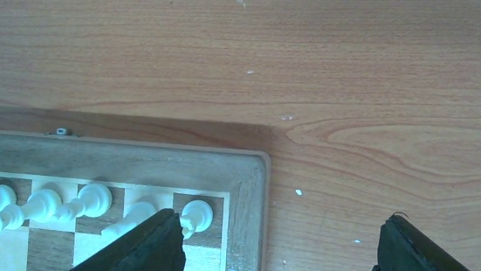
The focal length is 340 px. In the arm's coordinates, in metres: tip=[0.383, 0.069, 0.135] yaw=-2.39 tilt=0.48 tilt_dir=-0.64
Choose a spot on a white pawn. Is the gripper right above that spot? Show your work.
White pawn: at (93, 201)
Spot straight below the gripper: (301, 168)
Error right in the image ≈ -0.118 m
Error up in the image ≈ -0.017 m
Image right, in the arm's axes = (cos(yaw), sin(yaw)) = (cos(-2.39), sin(-2.39)) = (-0.731, -0.683)
Image up, in the arm's axes = (-sin(yaw), cos(yaw)) = (0.683, -0.731)
Move = error right × image right + error up × image up = -0.118 × (-0.731, -0.683) + (-0.017) × (0.683, -0.731) = (0.075, 0.093) m
New position = tip + move = (0.383, 0.069) + (0.075, 0.093) = (0.458, 0.162) m
Length of the move = √(0.075² + 0.093²) = 0.119 m
Lined up (within 0.02 m)? 0.119 ≥ 0.02, so no
